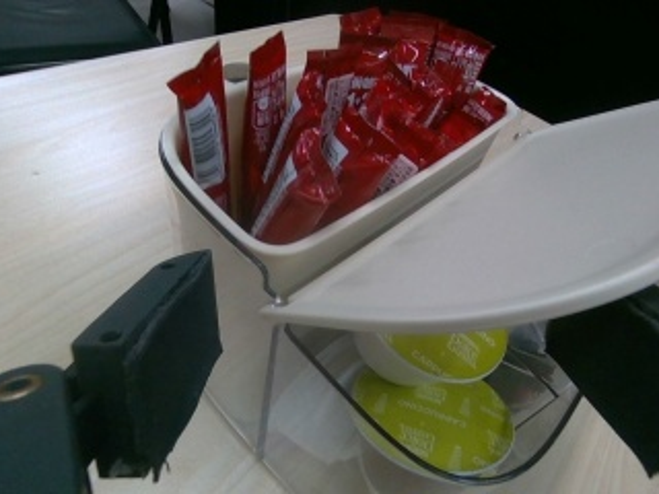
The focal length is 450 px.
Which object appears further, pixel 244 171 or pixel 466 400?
pixel 244 171

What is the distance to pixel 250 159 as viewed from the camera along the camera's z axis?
166 mm

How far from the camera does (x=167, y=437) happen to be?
74 mm

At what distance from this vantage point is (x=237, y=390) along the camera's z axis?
18.1 cm

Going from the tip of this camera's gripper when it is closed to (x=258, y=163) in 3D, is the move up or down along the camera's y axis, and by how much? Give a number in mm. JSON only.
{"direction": "up", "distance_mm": 39}

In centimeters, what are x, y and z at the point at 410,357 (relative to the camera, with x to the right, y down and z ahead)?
(2.3, 3.2, 12.9)

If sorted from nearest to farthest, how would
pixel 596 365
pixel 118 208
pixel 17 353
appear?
pixel 596 365 < pixel 17 353 < pixel 118 208

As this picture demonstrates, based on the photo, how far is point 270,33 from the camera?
0.533 m

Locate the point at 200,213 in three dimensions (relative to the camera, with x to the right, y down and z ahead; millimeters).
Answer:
(-36, -9, 124)

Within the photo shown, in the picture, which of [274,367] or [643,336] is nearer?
[643,336]

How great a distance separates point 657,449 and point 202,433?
192mm

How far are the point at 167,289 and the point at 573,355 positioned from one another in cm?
7.5

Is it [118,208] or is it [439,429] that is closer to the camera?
[439,429]

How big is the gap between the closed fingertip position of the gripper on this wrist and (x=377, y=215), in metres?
0.033

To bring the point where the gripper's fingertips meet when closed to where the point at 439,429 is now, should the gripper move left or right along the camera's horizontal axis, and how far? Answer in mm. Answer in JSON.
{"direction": "right", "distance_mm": 22}

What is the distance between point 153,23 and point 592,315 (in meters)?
1.156

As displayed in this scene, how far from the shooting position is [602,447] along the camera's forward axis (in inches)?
9.66

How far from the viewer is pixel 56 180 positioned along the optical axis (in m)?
0.306

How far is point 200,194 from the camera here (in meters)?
0.127

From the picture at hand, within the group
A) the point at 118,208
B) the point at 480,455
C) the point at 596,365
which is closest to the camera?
the point at 596,365

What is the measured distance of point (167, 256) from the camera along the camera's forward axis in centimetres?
28.0

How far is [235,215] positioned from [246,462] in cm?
11.6

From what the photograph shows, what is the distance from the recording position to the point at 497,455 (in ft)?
0.437

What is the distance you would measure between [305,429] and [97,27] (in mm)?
1032

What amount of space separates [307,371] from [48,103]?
13.42 inches

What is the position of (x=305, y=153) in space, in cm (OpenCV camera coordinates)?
(-0.7, -2.7, 13.0)

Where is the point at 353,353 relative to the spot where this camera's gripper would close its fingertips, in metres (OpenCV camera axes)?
(-0.003, 0.031, 0.050)
